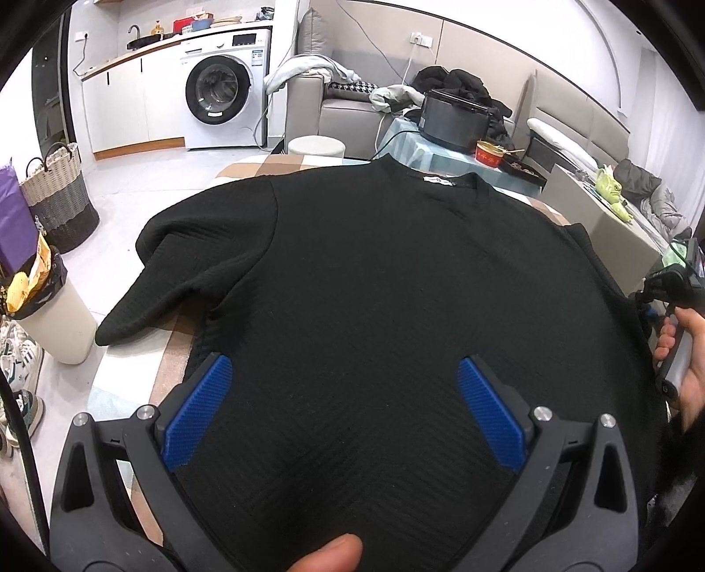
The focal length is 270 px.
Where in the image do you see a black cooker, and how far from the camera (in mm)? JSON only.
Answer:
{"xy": [456, 119], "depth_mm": 725}

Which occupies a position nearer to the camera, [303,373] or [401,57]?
[303,373]

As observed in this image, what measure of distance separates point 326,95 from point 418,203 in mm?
1369

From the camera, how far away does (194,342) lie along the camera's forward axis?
0.552 ft

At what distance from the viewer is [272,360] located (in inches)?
6.67

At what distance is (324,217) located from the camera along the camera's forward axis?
0.929 feet

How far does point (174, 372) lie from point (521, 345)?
278mm

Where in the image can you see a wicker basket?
(62, 194)

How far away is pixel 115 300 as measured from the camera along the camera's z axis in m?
0.733

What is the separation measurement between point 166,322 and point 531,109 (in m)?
3.069

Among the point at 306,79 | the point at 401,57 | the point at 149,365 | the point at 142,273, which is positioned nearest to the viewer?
the point at 149,365

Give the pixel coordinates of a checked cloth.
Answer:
(247, 172)

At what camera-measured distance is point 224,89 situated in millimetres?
1297

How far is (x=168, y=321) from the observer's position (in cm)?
18.6

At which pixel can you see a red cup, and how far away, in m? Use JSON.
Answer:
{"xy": [491, 154], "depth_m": 0.726}

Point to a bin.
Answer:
(57,326)

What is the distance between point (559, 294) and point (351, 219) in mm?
268

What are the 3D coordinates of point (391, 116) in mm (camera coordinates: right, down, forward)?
(262, -874, 1271)

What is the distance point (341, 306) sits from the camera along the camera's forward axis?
20.8 cm

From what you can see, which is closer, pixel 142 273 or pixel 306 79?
pixel 142 273

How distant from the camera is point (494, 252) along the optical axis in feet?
0.950

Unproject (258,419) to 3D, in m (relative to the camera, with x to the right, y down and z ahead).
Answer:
(-0.049, 0.082, 0.141)

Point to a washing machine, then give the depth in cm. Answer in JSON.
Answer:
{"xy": [220, 88], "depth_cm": 129.4}
